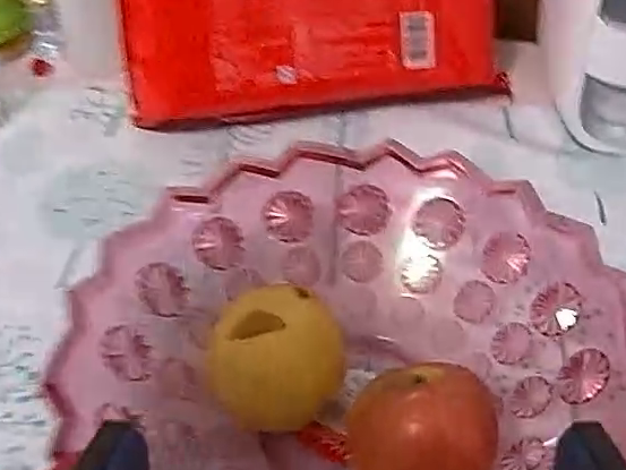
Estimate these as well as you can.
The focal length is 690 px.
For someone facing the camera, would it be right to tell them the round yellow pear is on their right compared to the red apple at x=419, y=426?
yes

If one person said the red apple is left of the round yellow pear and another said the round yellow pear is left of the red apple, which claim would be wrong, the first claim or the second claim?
the first claim

